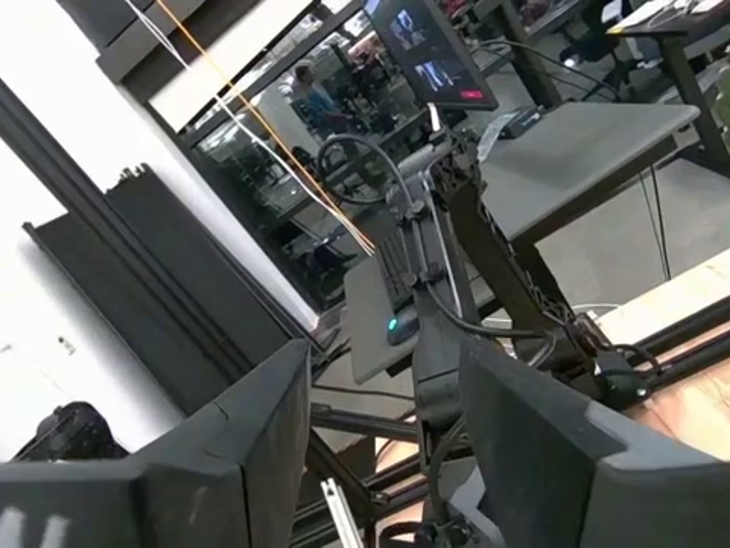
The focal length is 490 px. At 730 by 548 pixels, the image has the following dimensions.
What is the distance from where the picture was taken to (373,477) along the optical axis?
792 mm

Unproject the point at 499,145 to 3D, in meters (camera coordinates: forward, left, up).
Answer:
(1.340, -0.360, 0.346)

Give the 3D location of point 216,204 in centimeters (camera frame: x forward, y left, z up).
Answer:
(359.6, 110.2, 51.3)

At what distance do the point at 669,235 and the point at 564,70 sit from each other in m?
2.321

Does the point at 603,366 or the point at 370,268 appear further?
the point at 370,268

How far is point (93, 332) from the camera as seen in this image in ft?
9.703

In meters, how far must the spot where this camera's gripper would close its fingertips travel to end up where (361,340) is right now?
1.000

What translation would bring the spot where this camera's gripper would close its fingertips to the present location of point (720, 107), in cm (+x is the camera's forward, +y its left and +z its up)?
(30.4, -28.5, 15.5)

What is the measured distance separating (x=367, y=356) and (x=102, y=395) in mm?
2517

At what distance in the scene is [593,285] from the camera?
2287mm

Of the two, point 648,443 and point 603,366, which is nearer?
point 648,443

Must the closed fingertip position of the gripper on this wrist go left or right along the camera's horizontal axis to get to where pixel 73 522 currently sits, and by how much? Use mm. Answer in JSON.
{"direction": "left", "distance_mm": 27}

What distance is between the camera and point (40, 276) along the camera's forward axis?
286.5cm

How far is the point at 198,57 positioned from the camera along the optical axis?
10.900 feet

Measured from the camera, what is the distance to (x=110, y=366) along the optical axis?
9.764ft

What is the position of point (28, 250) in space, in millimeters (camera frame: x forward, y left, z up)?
(2867, 2045, 143)

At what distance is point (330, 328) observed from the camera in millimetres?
3492

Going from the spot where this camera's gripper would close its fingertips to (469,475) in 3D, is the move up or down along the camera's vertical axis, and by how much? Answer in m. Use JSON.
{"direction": "down", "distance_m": 0.109}

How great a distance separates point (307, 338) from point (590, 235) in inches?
72.44

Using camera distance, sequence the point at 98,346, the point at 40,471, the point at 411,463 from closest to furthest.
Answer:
the point at 40,471 < the point at 411,463 < the point at 98,346

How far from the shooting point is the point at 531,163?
3.594ft

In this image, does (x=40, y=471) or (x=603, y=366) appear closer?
(x=40, y=471)

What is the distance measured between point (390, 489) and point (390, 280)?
55.8 centimetres

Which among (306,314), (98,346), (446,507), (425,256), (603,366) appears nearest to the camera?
(446,507)

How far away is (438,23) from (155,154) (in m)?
2.986

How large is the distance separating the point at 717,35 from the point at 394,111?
1992 millimetres

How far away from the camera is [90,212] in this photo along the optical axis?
0.553 meters
